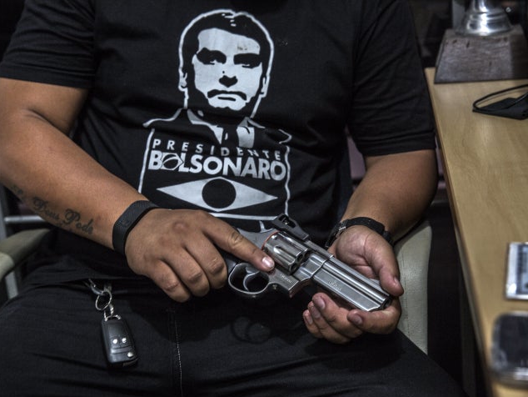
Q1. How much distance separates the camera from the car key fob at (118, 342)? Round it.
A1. 51 in.

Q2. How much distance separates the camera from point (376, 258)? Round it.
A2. 50 in.

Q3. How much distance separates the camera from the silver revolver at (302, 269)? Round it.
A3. 50 in.

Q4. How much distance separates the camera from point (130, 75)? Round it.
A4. 56 in.

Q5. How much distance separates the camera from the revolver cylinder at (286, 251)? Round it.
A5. 50 in.

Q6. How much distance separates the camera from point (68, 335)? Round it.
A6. 52 in.

